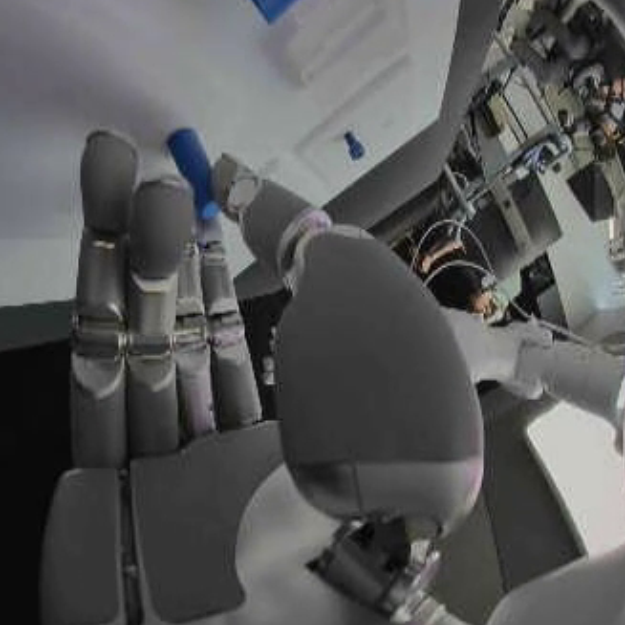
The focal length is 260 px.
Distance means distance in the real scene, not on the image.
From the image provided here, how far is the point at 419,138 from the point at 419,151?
6.2 centimetres

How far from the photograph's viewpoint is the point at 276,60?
0.360 ft

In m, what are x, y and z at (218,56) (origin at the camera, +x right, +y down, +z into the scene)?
(-0.040, -0.097, 0.090)

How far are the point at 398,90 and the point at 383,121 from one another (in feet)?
0.11

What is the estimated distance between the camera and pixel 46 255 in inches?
4.54

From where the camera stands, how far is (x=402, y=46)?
0.14 m

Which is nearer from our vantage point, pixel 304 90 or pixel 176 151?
pixel 176 151

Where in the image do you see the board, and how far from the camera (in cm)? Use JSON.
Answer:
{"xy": [98, 48], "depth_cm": 5.2}

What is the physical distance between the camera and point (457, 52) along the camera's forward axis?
178 mm

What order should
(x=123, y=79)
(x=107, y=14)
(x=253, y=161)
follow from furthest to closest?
(x=253, y=161), (x=123, y=79), (x=107, y=14)

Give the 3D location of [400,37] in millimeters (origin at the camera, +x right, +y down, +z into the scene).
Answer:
(69, -145, 132)

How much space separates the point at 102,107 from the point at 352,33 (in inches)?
5.51

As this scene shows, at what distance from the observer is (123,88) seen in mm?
73

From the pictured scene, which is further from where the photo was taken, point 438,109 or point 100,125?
point 438,109

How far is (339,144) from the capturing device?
217 mm

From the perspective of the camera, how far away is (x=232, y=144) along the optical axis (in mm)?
150

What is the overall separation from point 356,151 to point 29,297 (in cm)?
30.9

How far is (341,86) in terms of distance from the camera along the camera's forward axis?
153 millimetres
